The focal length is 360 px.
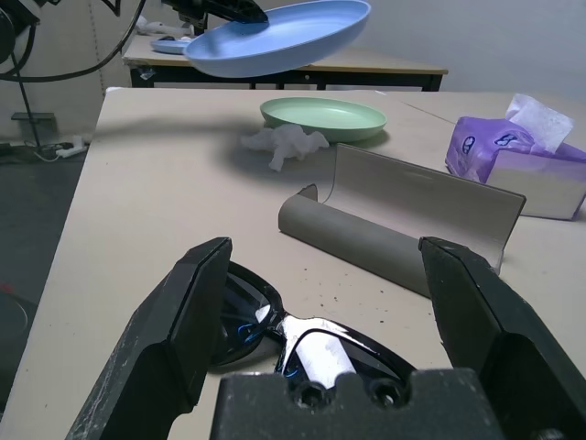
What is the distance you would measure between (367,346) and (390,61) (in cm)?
161.4

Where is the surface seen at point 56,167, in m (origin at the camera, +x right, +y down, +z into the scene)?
(-1.369, -0.301, 2.098)

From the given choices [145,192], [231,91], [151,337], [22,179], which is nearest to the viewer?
[151,337]

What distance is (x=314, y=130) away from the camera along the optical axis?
0.456 m

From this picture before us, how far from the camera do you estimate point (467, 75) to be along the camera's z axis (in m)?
1.872

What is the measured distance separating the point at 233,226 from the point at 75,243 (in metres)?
0.108

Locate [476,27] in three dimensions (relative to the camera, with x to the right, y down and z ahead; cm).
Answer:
(93.5, -95.4, 179.7)

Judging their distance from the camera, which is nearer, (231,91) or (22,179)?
(231,91)

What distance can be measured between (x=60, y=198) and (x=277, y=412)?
2083 mm

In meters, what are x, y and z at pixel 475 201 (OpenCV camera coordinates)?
(0.141, -0.013, 0.274)

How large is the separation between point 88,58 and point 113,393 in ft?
8.109

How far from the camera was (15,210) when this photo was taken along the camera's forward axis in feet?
5.420

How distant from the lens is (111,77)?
7.078 feet

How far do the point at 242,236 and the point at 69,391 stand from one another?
0.476ft

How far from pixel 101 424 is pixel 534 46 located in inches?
78.85

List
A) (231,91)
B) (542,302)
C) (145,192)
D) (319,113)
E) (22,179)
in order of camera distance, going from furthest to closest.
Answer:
(22,179) → (231,91) → (319,113) → (145,192) → (542,302)

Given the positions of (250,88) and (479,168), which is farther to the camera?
(250,88)

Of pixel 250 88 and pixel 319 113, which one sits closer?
pixel 319 113

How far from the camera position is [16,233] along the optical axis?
1508 mm

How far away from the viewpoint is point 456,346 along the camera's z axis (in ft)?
0.314

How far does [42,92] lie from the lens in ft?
6.852

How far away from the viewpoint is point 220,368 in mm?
170

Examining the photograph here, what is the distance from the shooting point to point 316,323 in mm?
178
